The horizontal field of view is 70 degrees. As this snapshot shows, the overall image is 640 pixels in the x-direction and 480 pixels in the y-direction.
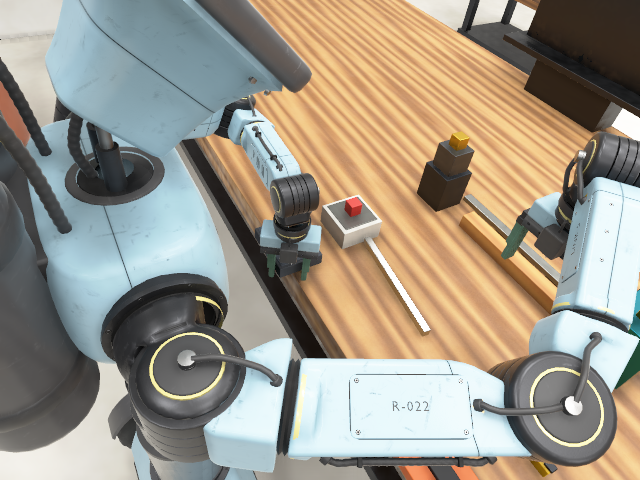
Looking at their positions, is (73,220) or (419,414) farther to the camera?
(73,220)

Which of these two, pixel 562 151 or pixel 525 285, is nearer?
pixel 525 285

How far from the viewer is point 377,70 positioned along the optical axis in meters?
1.635

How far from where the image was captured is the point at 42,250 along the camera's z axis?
1.390ft

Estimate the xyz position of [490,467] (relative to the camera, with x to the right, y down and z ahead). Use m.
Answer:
(0.269, 0.359, 0.716)

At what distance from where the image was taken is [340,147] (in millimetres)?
1283

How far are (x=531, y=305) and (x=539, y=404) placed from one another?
623mm

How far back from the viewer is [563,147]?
138.9 centimetres

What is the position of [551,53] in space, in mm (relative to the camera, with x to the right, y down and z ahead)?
(781, -629, 1529)

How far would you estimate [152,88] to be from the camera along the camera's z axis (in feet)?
1.265

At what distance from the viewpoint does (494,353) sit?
0.861 meters

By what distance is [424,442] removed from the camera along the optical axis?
1.248 ft

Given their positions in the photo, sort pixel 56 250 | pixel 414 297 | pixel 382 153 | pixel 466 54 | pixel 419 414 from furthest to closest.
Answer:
pixel 466 54, pixel 382 153, pixel 414 297, pixel 56 250, pixel 419 414

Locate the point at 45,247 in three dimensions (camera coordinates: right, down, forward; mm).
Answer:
(-255, 7, 422)

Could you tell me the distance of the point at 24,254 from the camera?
38.9 cm

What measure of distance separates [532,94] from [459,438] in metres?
1.543

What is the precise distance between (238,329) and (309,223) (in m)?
1.115

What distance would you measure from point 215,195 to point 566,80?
1.377 meters

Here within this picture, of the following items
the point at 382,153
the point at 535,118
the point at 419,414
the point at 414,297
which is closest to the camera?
the point at 419,414

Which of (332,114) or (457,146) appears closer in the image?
(457,146)

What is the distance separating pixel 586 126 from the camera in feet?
4.836

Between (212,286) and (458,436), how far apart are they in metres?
0.263

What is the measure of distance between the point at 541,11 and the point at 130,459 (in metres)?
2.023
